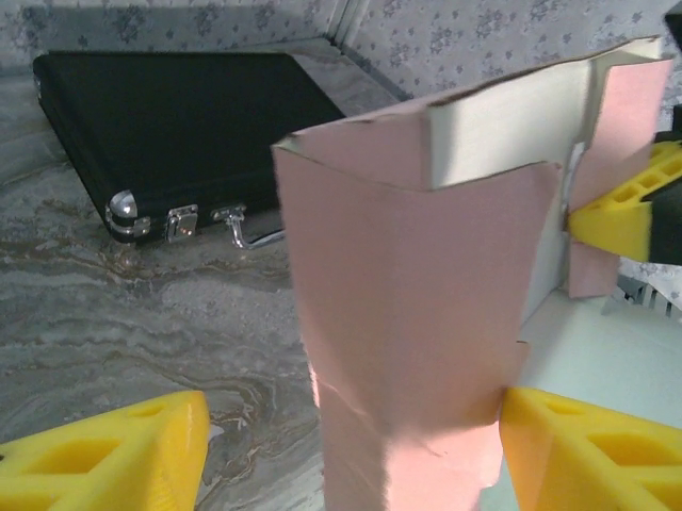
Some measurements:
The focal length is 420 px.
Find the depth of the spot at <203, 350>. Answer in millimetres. ~342 mm.
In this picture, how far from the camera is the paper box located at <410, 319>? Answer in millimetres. ~71 mm.
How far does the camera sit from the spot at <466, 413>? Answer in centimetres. ~8.5 cm.
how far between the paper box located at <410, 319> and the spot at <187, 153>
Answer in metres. ~0.359 m.
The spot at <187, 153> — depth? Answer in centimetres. ~37.8 cm.
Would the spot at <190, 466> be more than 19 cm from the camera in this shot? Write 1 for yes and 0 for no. 0
